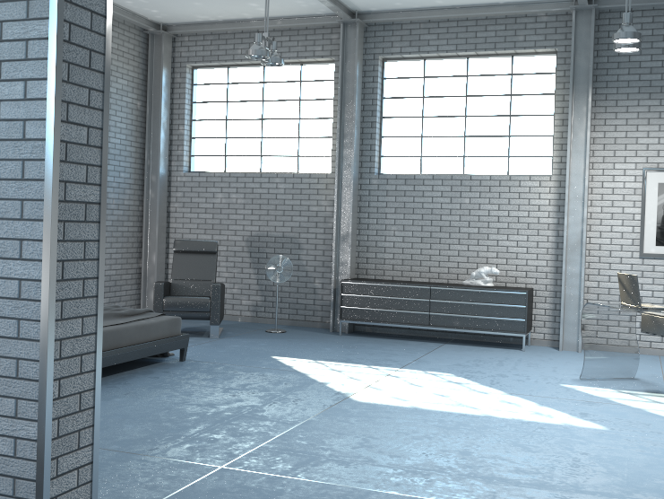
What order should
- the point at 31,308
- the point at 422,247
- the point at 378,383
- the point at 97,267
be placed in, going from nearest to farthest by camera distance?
the point at 31,308, the point at 97,267, the point at 378,383, the point at 422,247

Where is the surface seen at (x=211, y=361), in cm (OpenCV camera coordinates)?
(-114, 106, 761)

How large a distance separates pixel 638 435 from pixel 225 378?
3.33 m

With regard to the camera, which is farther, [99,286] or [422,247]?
[422,247]

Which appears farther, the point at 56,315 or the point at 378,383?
the point at 378,383

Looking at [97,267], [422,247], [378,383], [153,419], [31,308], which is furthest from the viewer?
[422,247]

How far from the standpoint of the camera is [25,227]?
9.48ft

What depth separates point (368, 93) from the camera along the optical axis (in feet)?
33.1

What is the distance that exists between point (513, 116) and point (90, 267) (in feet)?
24.5

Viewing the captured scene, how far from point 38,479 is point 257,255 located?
7.84m

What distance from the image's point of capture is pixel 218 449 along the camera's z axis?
4660mm

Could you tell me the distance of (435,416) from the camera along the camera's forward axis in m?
5.62

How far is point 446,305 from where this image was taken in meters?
9.23

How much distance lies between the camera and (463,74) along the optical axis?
387 inches

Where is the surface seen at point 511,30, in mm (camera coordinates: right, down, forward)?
(2142, -2607, 9422)

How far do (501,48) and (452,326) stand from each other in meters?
3.38

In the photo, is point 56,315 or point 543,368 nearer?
point 56,315

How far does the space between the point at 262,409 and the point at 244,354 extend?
239 cm

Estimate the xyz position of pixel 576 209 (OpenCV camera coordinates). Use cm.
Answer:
(278, -45, 897)

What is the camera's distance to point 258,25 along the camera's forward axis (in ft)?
34.1

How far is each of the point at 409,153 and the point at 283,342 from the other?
2.97 m

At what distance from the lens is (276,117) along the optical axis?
35.3ft

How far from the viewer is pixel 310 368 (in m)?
7.39
